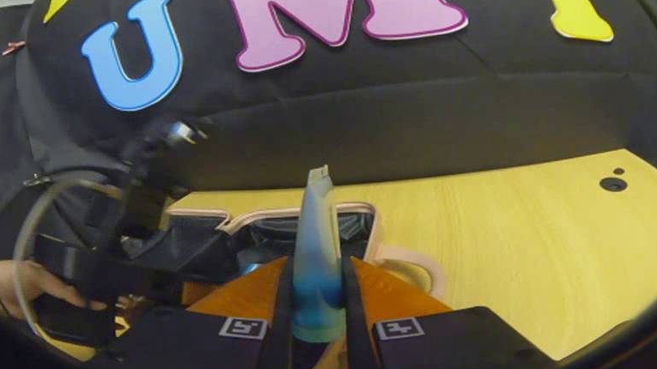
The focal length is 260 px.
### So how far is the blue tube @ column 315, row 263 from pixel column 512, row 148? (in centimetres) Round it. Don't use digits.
Forty-four centimetres

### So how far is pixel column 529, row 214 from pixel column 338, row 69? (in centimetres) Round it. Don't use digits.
Thirty-seven centimetres

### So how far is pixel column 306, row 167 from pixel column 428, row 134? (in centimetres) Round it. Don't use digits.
Twenty-four centimetres

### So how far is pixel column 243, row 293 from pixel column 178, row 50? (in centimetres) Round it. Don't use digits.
Fifty centimetres

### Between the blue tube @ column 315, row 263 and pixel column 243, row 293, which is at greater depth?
The blue tube @ column 315, row 263

